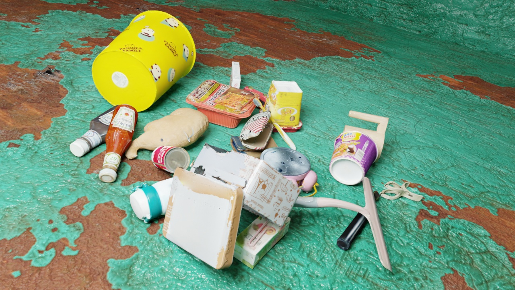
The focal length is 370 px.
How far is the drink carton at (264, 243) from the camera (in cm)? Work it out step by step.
Opposite edges: (288, 216), (244, 264)
Real size ≈ 12.0 cm
Size in pixels = √((288 − 244)² + (264 − 216)²) = 65 px
Distance = focal length × real size / size in pixels = 370 × 12.0 / 65 = 68.3 cm
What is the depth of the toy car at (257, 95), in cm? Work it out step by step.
Opposite edges: (244, 87), (265, 105)
Real size ≈ 8.7 cm
Size in pixels = √((265 − 244)² + (105 − 87)²) = 28 px
Distance = focal length × real size / size in pixels = 370 × 8.7 / 28 = 115.0 cm
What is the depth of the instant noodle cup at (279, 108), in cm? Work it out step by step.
Opposite edges: (284, 81), (284, 129)
Real size ≈ 14.1 cm
Size in pixels = 129 − 81 = 48 px
Distance = focal length × real size / size in pixels = 370 × 14.1 / 48 = 108.7 cm
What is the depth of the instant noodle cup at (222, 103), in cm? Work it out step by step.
Opposite edges: (187, 95), (250, 114)
Real size ≈ 19.1 cm
Size in pixels = √((250 − 187)² + (114 − 95)²) = 66 px
Distance = focal length × real size / size in pixels = 370 × 19.1 / 66 = 107.1 cm
